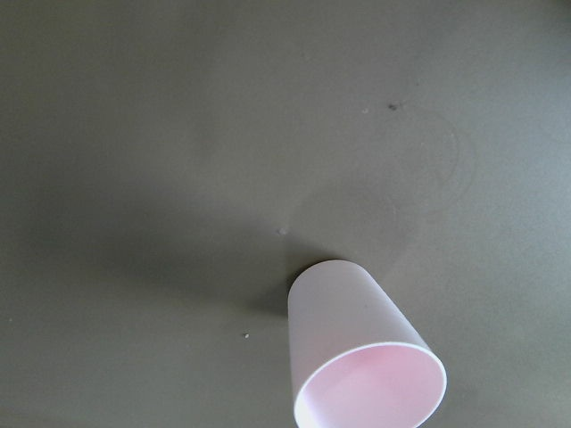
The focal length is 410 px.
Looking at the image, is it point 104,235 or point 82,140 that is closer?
point 82,140

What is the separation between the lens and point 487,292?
295 millimetres

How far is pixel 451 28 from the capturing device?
0.204m

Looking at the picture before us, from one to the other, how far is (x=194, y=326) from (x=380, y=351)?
0.392 feet

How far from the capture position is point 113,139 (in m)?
0.206

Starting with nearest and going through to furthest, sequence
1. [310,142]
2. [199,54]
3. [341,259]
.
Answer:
[199,54] → [310,142] → [341,259]

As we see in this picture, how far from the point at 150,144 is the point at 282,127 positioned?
0.068 meters

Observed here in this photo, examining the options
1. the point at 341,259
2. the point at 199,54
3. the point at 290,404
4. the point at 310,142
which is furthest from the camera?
the point at 290,404

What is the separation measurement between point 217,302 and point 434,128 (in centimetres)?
16.7

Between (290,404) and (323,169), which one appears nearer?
(323,169)

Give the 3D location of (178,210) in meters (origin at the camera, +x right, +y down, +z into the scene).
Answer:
(-0.060, -0.001, 0.229)

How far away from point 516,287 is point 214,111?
24.4cm

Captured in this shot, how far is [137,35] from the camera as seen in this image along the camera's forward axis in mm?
185

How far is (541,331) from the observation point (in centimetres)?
32.4

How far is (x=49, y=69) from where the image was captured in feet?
0.613

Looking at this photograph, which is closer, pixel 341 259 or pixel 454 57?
pixel 454 57

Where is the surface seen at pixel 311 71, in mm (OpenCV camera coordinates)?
(12, -70, 204)

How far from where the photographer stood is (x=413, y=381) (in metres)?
0.223

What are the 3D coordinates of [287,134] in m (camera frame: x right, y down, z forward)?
(0.001, -0.041, 0.217)

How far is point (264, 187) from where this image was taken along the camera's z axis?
0.230 metres

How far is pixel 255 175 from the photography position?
0.741 feet

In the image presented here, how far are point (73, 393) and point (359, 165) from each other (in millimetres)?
247

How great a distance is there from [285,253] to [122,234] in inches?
3.74
